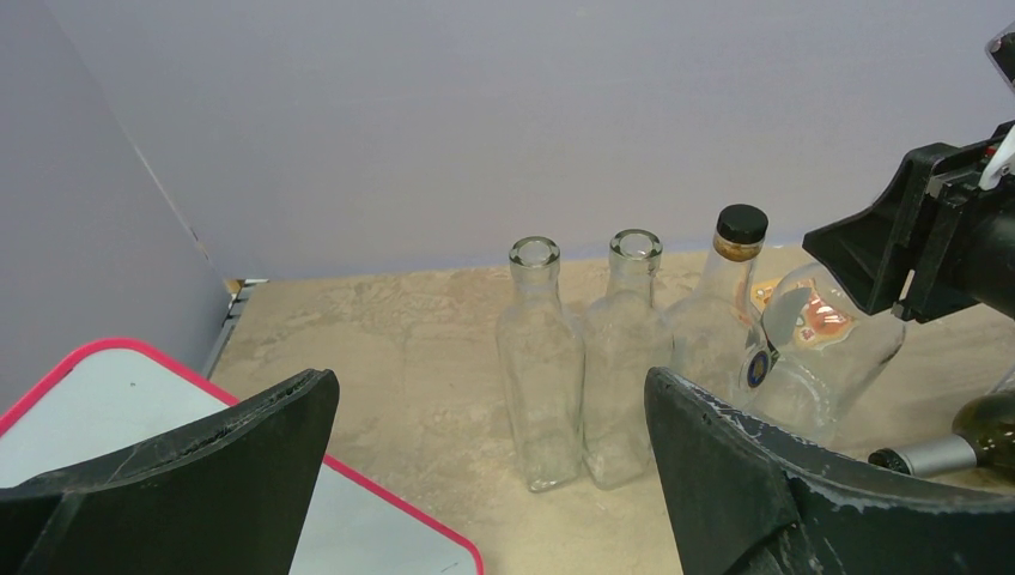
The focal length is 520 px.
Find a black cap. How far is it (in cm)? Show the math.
Pixel: (741, 227)
Opposite edges: (719, 219), (767, 229)
Apparent size = sqrt((767 - 719)^2 + (229 - 219)^2) = 49 px
True size ≈ 2.8 cm
Depth = focal length * true size / apparent size = 520 * 2.8 / 49 = 29.7 cm
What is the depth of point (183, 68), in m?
0.507
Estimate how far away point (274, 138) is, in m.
0.560
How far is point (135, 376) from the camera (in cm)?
27.7
